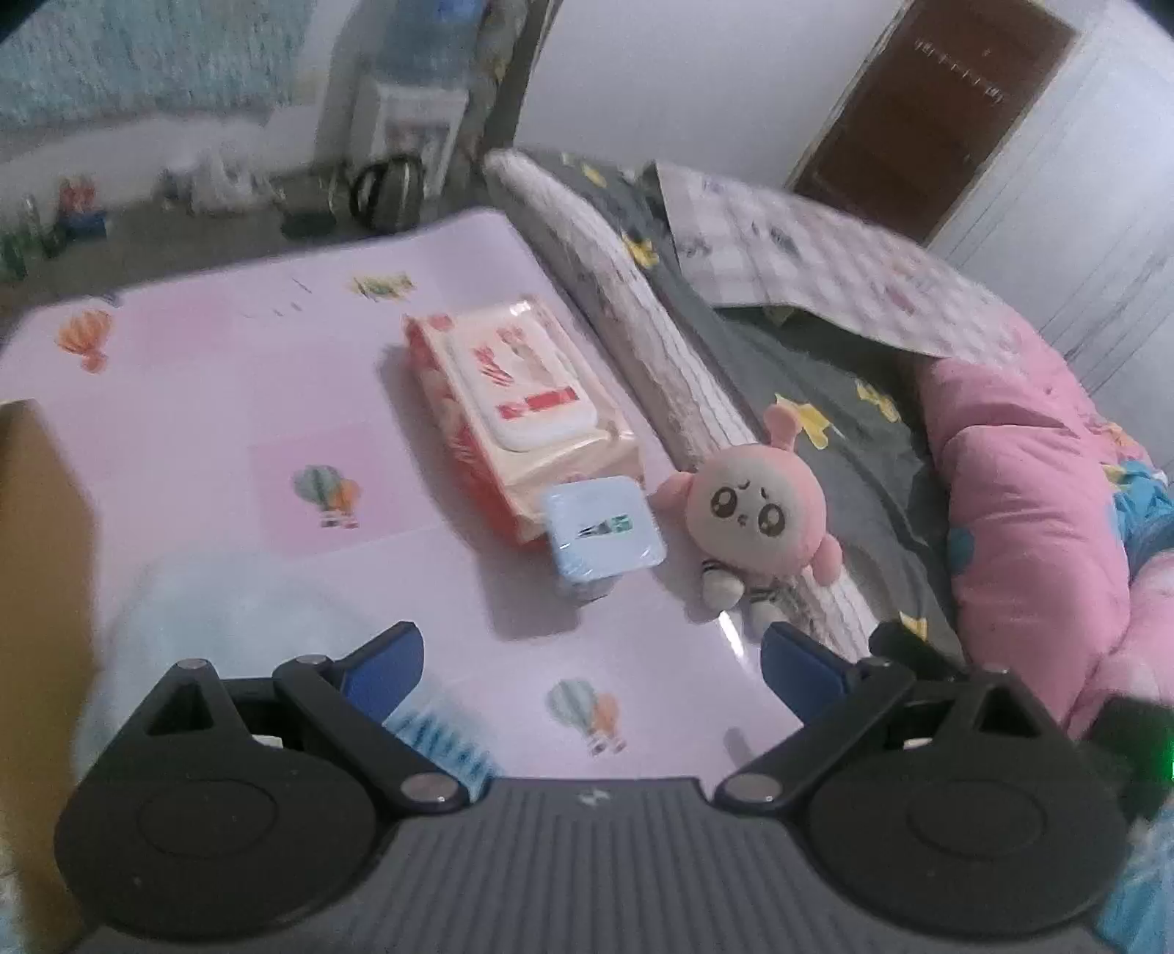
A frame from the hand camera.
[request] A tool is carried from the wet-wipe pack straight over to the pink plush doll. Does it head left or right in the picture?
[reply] Right.
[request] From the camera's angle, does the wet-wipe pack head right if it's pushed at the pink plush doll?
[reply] Yes.
